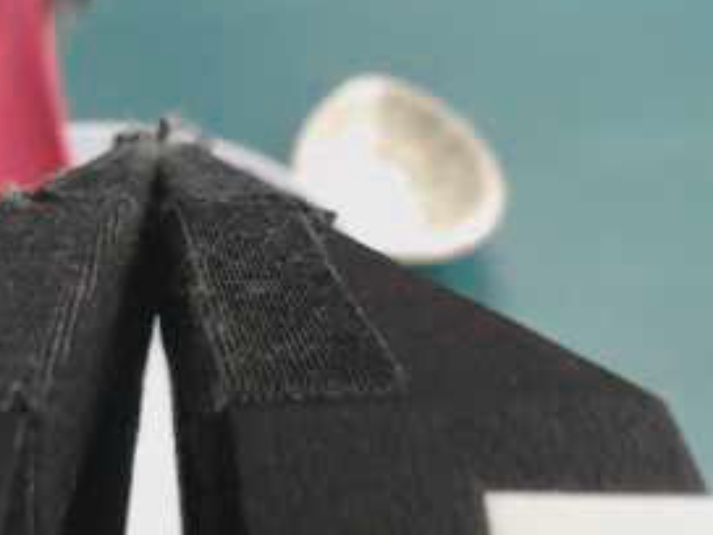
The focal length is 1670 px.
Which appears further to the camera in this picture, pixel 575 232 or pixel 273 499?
pixel 575 232

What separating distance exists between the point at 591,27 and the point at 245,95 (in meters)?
0.13

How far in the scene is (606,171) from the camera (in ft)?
1.78

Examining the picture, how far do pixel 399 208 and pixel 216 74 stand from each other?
3.63 inches

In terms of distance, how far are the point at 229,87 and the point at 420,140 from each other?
0.07 m

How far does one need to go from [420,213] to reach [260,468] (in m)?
0.45

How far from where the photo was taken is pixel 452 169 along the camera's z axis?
51.3 cm

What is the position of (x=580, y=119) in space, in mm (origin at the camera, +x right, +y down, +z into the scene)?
(73, -49, 562)

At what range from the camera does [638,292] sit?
504 millimetres

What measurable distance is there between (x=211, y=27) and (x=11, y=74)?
343 millimetres

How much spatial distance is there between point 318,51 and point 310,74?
1.5 cm

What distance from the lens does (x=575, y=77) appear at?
57.8 cm

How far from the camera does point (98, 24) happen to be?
22.49 inches

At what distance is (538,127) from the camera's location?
557 mm

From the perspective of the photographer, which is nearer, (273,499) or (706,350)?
(273,499)

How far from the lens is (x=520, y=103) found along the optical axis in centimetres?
56.6

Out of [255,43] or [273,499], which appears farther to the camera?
[255,43]

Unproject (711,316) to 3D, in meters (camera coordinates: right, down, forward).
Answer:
(0.102, 0.013, 0.501)

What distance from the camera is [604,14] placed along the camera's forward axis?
60.6 centimetres

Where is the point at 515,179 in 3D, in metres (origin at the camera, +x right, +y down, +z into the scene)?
(0.049, -0.028, 0.536)

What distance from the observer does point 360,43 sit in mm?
583
